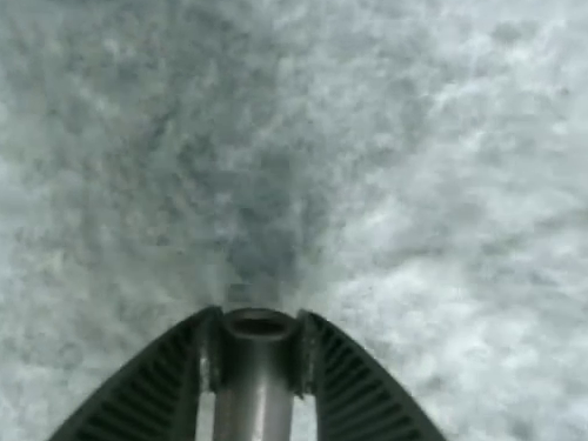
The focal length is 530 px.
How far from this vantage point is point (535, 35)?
122mm

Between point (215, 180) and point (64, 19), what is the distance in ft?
0.170

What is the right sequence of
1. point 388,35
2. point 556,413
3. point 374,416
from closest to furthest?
point 374,416, point 388,35, point 556,413

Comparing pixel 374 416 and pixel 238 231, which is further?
pixel 238 231

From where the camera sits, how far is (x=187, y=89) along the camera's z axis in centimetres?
12.9

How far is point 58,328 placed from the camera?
0.146m

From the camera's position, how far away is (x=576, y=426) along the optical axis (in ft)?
0.472

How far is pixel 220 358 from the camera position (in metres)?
0.112

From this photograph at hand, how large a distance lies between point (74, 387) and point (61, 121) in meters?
0.075

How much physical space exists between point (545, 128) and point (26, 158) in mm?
128

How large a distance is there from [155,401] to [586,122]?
0.112m

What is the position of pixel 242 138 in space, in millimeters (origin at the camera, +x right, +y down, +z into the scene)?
(-13, -20, 131)

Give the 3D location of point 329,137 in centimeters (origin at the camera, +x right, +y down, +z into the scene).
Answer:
(0.9, -2.0, 13.0)

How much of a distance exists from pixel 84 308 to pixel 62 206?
0.029m

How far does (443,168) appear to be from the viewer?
0.130 meters

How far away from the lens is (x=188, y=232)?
0.451 ft

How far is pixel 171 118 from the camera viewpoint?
131mm

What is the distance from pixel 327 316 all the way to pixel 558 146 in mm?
70

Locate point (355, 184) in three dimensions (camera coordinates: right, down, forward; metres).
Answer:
(0.015, -0.009, 0.132)

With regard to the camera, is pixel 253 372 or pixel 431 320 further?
pixel 431 320

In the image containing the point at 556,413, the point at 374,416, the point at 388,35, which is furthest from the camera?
the point at 556,413

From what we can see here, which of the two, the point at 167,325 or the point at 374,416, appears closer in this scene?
the point at 374,416

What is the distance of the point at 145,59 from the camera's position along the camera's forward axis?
0.418 feet
